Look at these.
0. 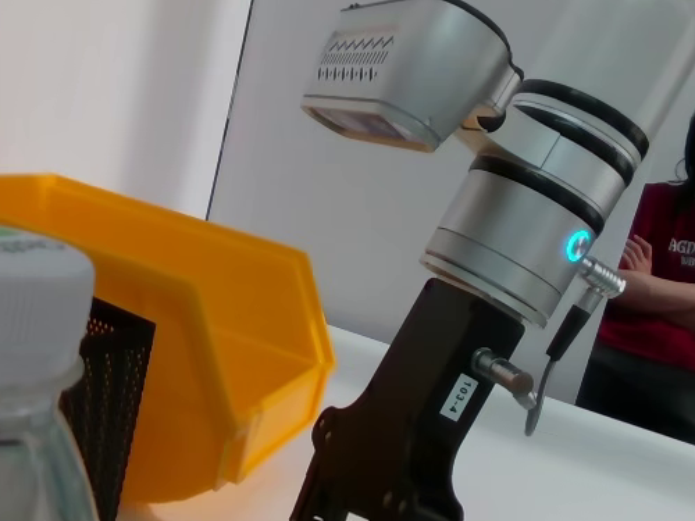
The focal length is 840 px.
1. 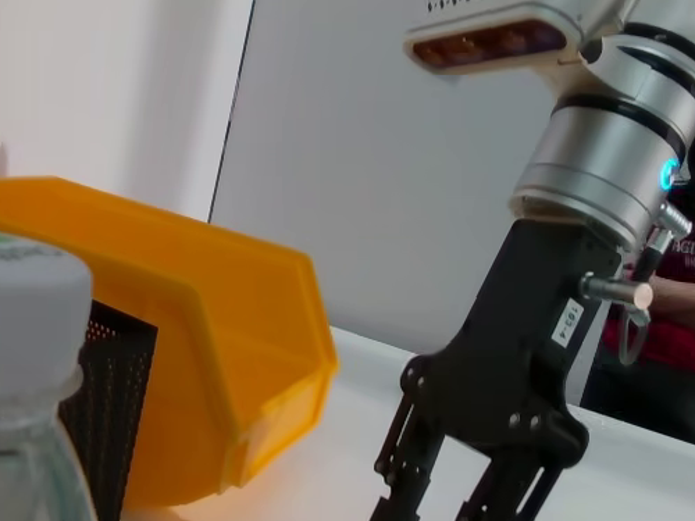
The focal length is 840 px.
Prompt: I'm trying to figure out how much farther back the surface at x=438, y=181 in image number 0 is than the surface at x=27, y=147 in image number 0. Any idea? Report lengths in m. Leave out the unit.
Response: 0.228

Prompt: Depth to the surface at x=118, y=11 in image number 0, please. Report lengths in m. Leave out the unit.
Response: 0.621

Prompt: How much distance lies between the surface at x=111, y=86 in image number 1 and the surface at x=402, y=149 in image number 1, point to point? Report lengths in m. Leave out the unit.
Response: 0.281

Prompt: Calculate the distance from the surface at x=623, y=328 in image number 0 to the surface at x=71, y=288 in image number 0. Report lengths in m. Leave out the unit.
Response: 1.929

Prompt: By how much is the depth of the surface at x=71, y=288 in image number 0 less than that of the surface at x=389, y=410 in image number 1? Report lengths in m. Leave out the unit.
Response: 0.489

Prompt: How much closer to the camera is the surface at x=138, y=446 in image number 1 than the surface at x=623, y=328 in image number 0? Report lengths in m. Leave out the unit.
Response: 1.540

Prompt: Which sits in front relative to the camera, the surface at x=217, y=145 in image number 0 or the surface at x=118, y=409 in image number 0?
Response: surface at x=118, y=409 in image number 0

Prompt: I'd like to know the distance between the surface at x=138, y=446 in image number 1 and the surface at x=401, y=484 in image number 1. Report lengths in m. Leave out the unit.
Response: 0.127

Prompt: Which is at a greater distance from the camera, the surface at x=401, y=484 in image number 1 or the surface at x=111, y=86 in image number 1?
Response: surface at x=111, y=86 in image number 1

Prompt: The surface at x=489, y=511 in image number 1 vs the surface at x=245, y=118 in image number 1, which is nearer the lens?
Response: surface at x=489, y=511 in image number 1

